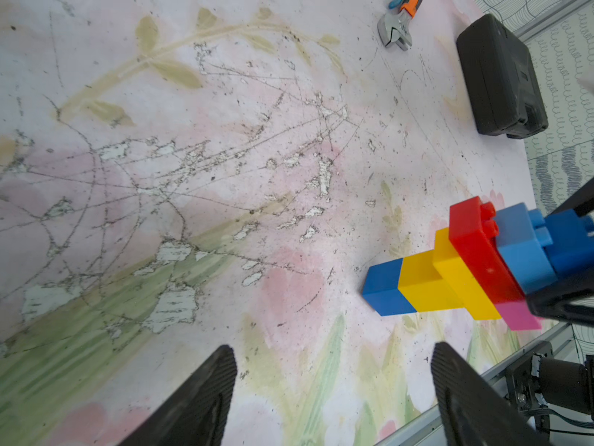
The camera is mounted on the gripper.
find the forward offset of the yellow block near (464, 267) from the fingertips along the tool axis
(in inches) The yellow block near (464, 267): 2.6in.
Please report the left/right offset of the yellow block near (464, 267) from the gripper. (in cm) For the yellow block near (464, 267): 8.2cm to the right.
